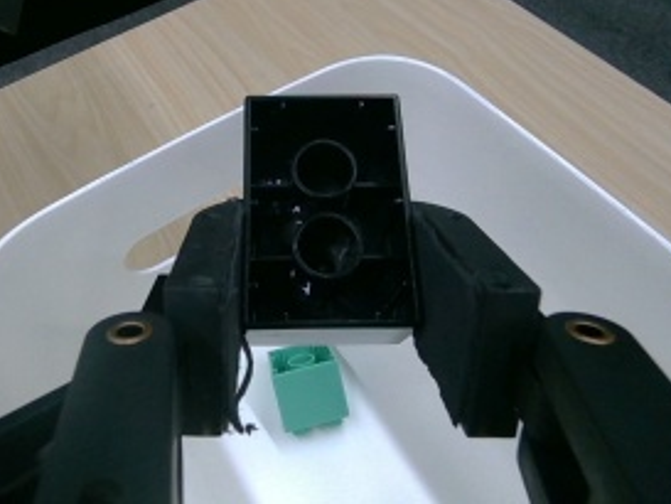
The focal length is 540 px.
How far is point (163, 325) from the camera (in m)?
0.071
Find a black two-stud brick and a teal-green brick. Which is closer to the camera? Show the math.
Black two-stud brick: pixel (325, 210), depth ≈ 11.3 cm
Teal-green brick: pixel (308, 389), depth ≈ 24.4 cm
Depths: 11.3 < 24.4
Closer to the camera: black two-stud brick
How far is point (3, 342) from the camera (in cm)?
16.3
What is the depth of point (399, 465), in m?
0.251
